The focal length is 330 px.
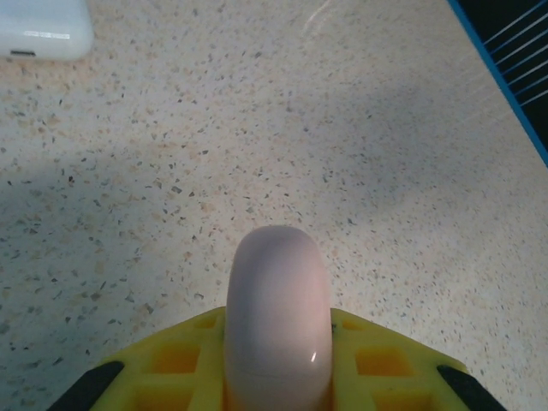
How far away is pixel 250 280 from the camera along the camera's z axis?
6.0cm

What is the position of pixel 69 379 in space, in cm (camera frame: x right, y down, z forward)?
(-7.3, 6.2, 11.7)

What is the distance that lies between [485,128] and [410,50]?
0.422ft

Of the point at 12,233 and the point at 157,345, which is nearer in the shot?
the point at 157,345

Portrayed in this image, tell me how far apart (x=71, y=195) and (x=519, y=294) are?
34.8 cm

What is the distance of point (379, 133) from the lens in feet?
0.881

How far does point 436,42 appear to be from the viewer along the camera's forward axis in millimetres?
396

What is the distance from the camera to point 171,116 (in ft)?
0.577

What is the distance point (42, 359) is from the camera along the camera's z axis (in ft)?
0.378

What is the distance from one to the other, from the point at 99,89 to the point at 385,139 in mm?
207

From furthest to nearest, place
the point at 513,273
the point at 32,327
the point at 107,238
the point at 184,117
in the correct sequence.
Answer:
the point at 513,273 → the point at 184,117 → the point at 107,238 → the point at 32,327

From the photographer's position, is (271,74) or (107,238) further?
(271,74)

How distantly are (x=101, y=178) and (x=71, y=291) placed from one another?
0.161ft

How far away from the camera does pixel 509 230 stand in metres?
0.324

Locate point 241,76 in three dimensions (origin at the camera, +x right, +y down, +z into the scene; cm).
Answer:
(-2.0, -8.2, 21.2)

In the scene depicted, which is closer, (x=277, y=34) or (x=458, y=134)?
(x=277, y=34)

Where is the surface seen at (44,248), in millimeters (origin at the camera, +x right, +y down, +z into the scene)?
(-88, 17, 127)

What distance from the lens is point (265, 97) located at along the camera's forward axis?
21.7 cm

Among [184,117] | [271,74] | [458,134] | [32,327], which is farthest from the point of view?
[458,134]

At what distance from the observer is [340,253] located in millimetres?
202

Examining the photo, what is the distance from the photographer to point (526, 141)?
43.4cm

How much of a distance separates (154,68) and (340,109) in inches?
5.37

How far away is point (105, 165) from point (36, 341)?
0.074m
